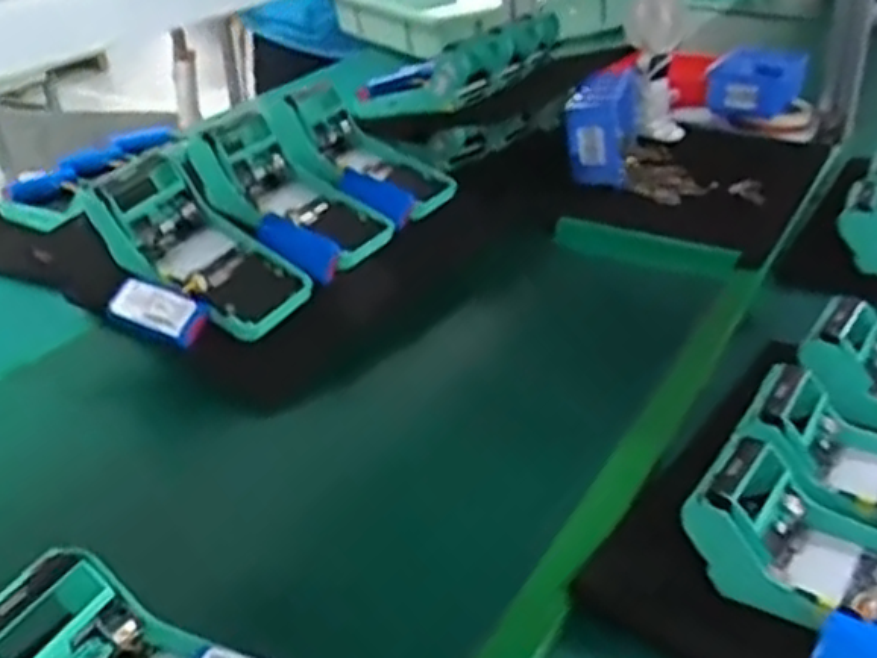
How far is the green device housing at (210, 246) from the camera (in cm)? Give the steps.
Opposite edges: (113, 169), (273, 330)
Physical size ≈ 17.7 cm
Size in pixels = sqrt((273 - 113)^2 + (330 - 169)^2) = 227 px
Focal length ≈ 980 px
Distance from the camera = focal length * physical size / size in pixels = 980 * 17.7 / 227 = 76.4 cm
